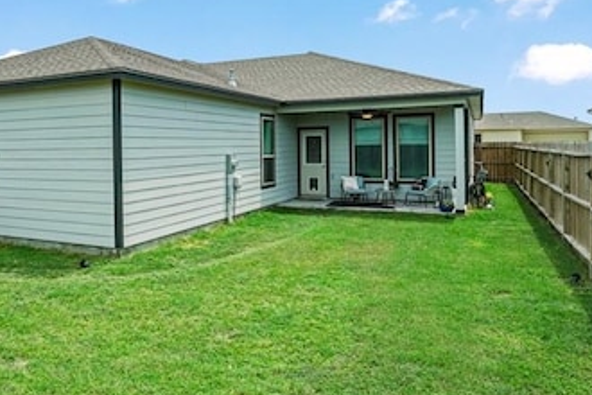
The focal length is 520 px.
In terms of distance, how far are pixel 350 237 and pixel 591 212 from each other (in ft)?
11.4

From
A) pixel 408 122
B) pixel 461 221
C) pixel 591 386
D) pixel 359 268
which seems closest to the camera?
pixel 591 386

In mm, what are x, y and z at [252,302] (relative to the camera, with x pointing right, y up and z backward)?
(-495, -1090, -5565)

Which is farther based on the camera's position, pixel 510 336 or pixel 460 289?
pixel 460 289

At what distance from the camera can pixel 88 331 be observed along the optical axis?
446 centimetres

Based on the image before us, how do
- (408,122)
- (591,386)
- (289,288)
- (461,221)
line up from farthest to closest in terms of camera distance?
(408,122) → (461,221) → (289,288) → (591,386)

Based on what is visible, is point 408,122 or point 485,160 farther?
point 485,160

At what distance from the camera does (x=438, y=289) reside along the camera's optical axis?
635 cm

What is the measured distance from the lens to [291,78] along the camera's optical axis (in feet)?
52.2

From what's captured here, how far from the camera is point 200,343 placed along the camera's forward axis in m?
4.31

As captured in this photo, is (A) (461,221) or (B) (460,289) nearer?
(B) (460,289)

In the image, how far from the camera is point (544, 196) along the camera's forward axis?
12.5 m

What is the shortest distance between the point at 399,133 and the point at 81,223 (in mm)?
8960

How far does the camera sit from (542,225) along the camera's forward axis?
11.6m

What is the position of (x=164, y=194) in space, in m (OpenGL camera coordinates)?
(-2.30, 0.05, -8.77)

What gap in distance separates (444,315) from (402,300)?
1.73 feet

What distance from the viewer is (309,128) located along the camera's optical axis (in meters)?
14.8

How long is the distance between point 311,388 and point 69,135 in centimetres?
596

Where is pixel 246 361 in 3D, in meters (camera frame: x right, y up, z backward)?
(-0.40, -1.23, -4.03)

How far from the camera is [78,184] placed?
773 centimetres

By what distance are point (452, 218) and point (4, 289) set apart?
9460 millimetres

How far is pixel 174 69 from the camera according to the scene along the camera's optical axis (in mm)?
10692

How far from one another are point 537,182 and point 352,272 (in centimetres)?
856
